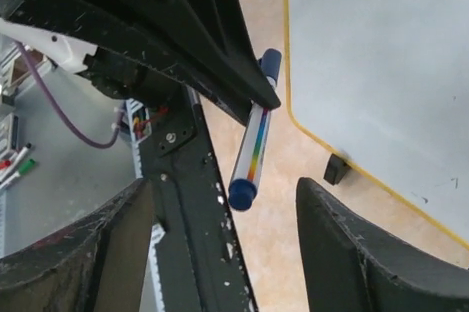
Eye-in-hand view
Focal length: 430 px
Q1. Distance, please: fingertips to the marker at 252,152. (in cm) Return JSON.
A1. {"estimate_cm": 2.7}

